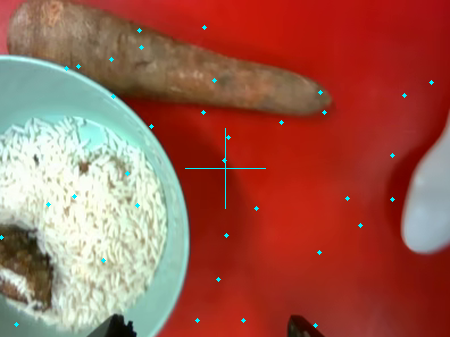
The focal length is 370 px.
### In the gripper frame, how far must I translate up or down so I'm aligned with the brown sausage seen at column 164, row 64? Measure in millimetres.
up 59

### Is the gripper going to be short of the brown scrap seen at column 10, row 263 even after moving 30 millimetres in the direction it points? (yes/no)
Yes

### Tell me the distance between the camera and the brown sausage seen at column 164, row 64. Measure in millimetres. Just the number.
139

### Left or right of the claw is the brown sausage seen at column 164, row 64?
left

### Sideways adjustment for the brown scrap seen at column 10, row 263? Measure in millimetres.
left 81

